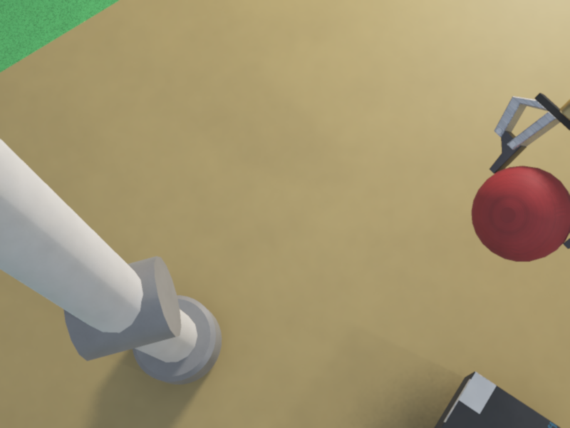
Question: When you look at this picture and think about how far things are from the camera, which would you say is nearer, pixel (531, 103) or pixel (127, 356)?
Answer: Pixel (531, 103)

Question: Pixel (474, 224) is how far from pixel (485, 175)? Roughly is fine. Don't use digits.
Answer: One hundred forty-three millimetres

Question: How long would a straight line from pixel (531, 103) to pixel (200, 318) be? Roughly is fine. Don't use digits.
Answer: Three hundred twenty-six millimetres

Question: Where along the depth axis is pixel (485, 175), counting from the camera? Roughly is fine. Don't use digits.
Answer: Six hundred fourteen millimetres

